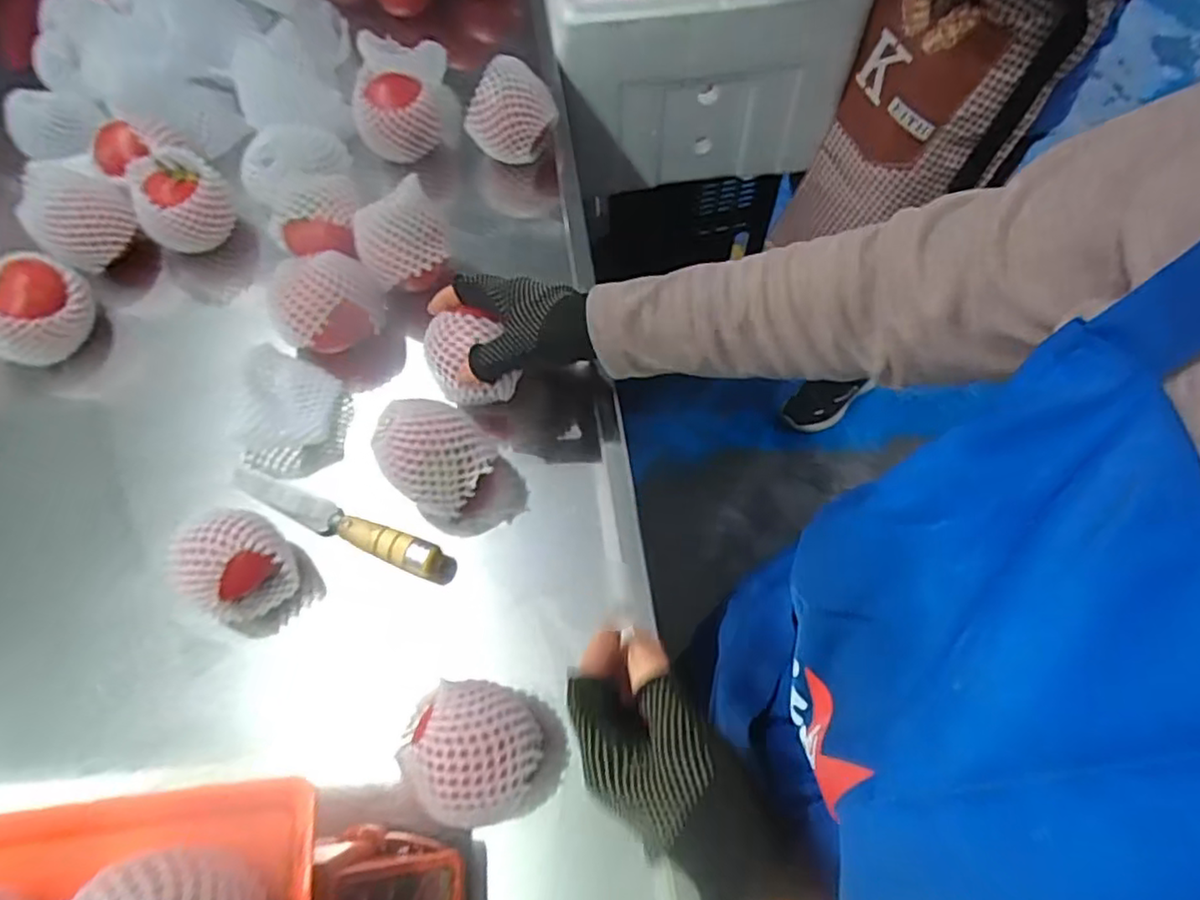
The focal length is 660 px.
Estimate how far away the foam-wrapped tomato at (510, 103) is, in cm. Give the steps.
Edges: (532, 70), (490, 158)
Real span ≈ 9.8 cm
Apparent span = sqrt((532 - 490)^2 + (158 - 70)^2) = 98 px
Depth = focal length * real span / apparent span = 660 * 9.8 / 98 = 66.0 cm
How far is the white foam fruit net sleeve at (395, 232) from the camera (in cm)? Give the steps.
Edges: (377, 199), (432, 288)
Real span ≈ 9.3 cm
Apparent span = sqrt((432 - 377)^2 + (288 - 199)^2) = 105 px
Depth = focal length * real span / apparent span = 660 * 9.3 / 105 = 58.5 cm
